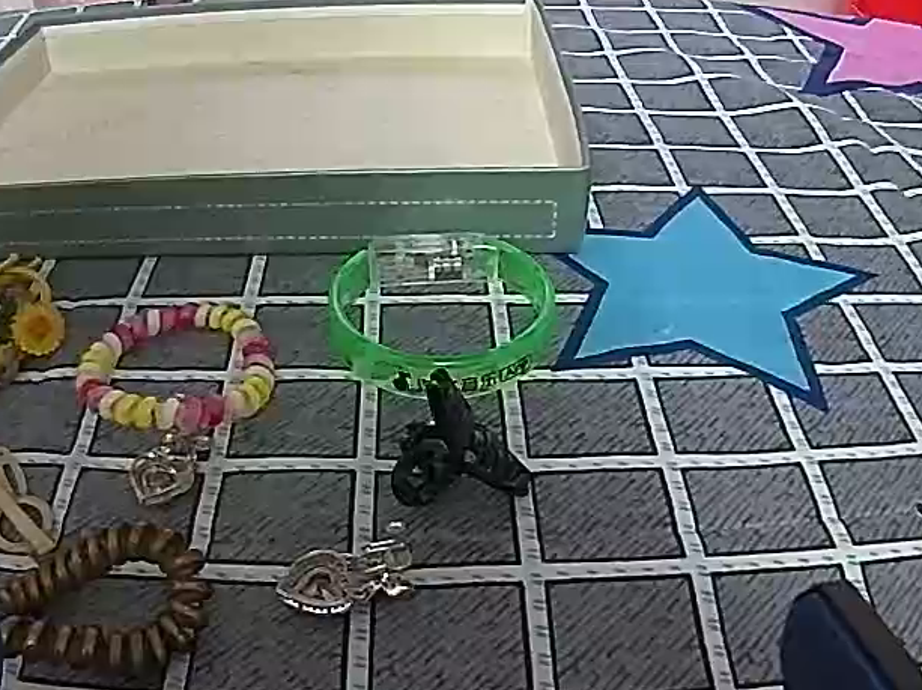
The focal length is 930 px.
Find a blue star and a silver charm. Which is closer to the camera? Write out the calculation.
Blue star: at (683, 283), depth ≈ 32.3 cm
Silver charm: at (324, 581), depth ≈ 22.3 cm
Compare the depths: 22.3 < 32.3
Closer: silver charm
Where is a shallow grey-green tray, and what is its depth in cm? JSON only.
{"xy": [324, 119], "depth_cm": 43.3}
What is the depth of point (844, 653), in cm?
8.5
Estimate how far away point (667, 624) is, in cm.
21.0
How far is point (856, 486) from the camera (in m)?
0.240
